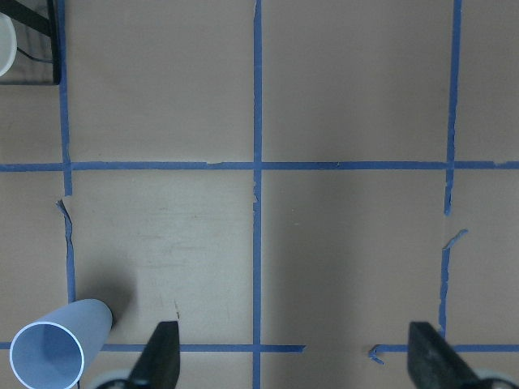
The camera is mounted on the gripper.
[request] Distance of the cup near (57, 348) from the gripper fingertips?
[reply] The distance separating the cup near (57, 348) from the fingertips is 405 millimeters.
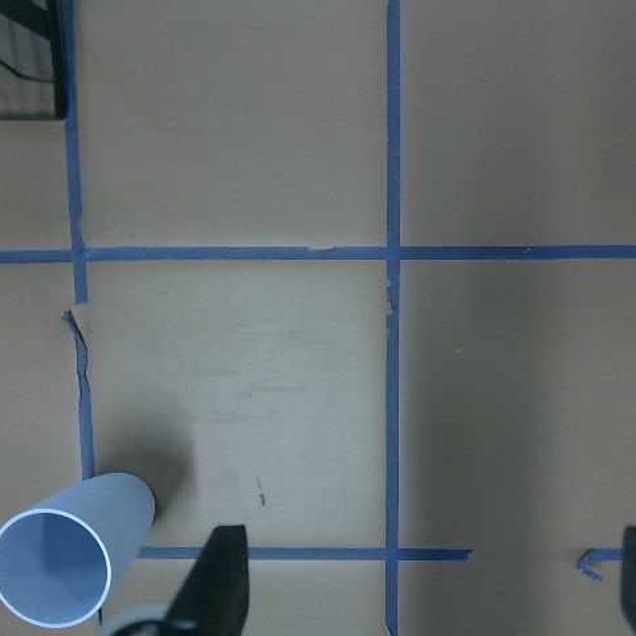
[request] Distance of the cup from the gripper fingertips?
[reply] The distance separating the cup from the fingertips is 393 millimeters.
